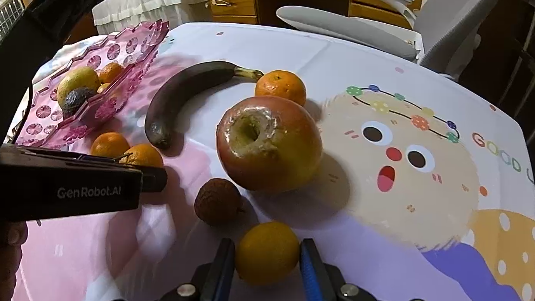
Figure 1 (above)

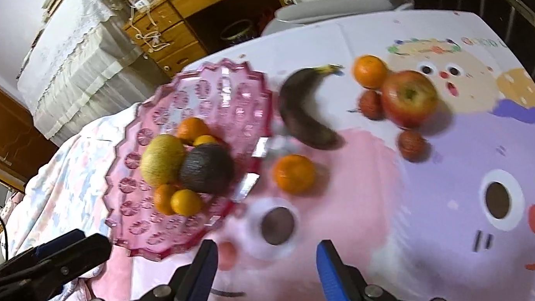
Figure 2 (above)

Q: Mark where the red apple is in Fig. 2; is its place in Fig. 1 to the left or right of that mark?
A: Left
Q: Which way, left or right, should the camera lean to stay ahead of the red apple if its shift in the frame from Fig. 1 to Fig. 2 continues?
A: Right
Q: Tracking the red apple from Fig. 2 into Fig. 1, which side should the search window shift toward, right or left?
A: Left
